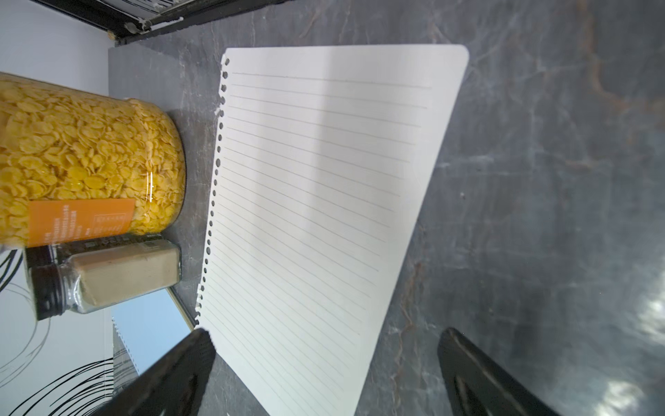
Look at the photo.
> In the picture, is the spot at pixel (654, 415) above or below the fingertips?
below
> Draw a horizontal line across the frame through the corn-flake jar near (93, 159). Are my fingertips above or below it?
below
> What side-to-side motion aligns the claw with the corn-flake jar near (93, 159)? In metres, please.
0.185 m left
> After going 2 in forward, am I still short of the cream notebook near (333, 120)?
yes
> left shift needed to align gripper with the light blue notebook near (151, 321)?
yes
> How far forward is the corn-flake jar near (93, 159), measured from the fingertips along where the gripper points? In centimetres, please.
11.6 cm
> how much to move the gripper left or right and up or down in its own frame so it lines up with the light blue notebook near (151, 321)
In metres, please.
0.244 m left, 0.188 m down
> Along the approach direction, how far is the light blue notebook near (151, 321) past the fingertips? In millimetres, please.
158 mm
